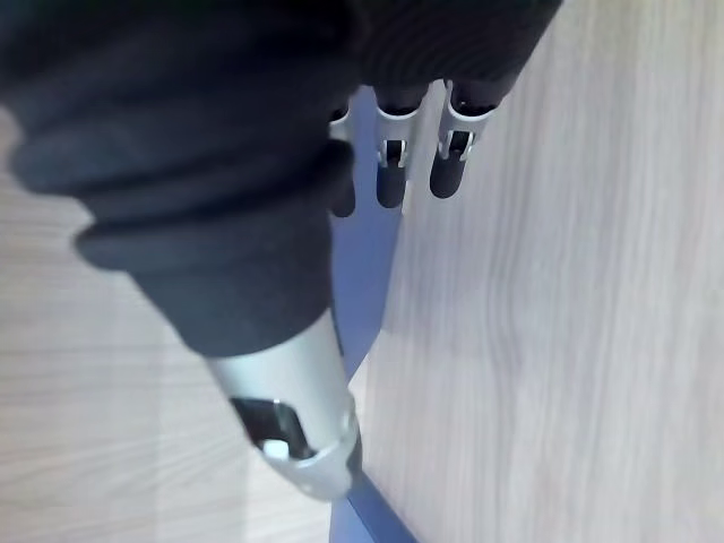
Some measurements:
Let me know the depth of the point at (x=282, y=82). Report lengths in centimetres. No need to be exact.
5 centimetres
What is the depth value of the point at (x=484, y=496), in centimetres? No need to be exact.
24 centimetres
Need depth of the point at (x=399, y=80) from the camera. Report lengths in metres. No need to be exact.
0.06 metres
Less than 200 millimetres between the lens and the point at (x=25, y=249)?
No
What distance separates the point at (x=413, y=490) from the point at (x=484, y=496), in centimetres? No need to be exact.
9 centimetres
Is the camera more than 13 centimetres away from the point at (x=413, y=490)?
Yes
